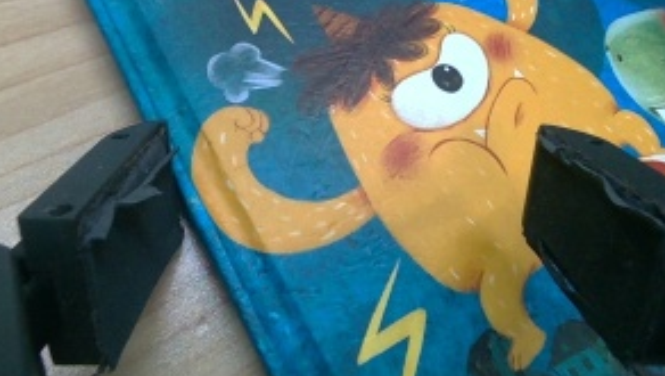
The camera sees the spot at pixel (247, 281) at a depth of 0.096 metres.
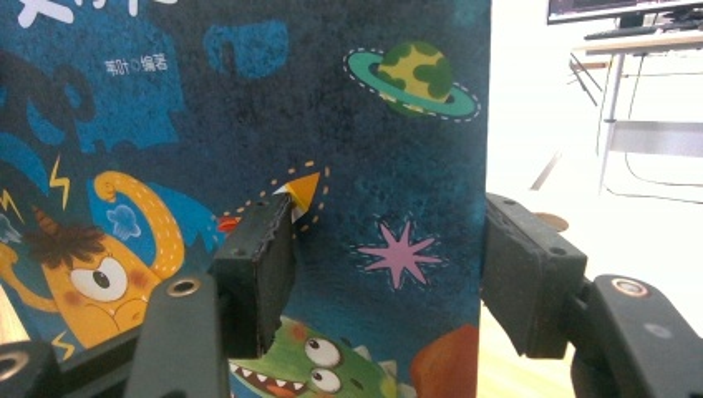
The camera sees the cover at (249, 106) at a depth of 0.094 metres.
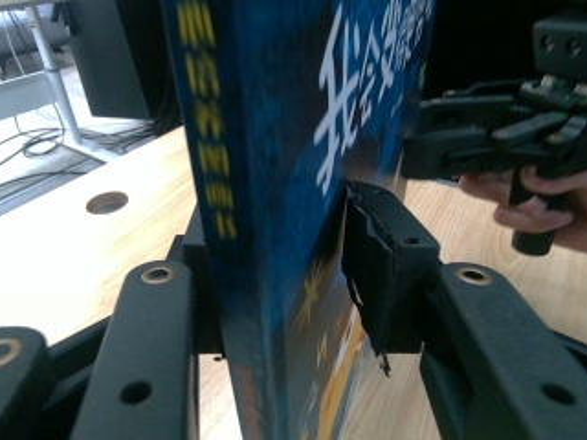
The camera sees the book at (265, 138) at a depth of 0.057 metres.
